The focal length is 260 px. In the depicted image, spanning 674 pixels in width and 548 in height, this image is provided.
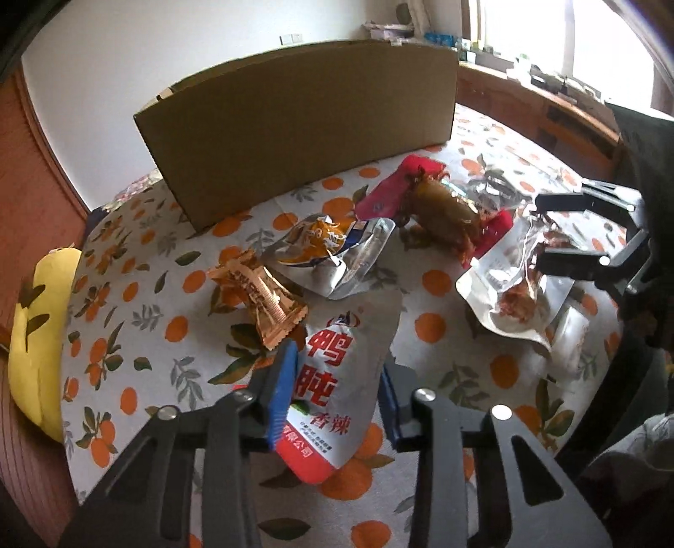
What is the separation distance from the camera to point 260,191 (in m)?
0.209

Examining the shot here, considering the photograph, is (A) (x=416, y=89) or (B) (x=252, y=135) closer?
(B) (x=252, y=135)

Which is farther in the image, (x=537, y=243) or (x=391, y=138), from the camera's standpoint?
(x=391, y=138)

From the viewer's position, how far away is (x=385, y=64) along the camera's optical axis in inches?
6.25

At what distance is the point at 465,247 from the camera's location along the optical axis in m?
0.147

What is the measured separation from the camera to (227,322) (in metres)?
0.152

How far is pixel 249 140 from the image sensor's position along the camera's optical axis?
0.552 feet

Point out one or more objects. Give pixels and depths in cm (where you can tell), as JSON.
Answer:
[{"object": "brown wrapped bar", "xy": [261, 295], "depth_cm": 14.3}, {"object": "yellow pillow", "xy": [37, 337]}, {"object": "orange pack", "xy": [315, 244], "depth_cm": 16.0}]

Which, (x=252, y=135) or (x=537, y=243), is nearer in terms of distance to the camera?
(x=537, y=243)

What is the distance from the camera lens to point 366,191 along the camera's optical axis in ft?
0.702

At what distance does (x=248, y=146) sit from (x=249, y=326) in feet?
0.436

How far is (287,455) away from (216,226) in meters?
0.192

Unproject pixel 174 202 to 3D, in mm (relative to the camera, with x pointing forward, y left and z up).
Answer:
(249, 186, 89)

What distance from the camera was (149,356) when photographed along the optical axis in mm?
140

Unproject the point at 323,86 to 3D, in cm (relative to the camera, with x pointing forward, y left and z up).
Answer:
(15.8, 0.9, 14.8)

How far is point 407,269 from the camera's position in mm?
163

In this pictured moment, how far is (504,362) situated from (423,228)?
10.2 cm

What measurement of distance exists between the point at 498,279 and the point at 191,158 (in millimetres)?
222
